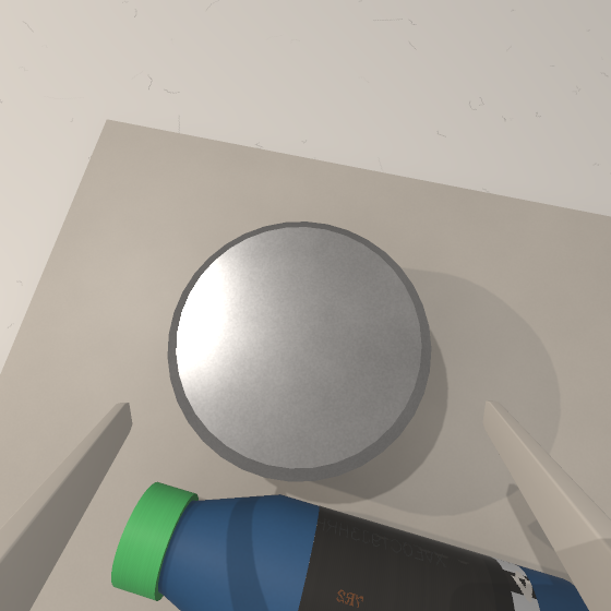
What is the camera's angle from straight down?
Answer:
16°
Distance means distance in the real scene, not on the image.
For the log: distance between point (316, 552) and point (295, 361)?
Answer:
53 millimeters
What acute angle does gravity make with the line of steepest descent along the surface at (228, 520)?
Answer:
40°
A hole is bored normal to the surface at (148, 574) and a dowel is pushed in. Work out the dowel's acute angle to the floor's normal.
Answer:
21°
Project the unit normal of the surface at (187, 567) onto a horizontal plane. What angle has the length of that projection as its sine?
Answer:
19°
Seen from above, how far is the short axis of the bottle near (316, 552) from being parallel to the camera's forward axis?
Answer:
15°
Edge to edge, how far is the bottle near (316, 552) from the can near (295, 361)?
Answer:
5 millimeters
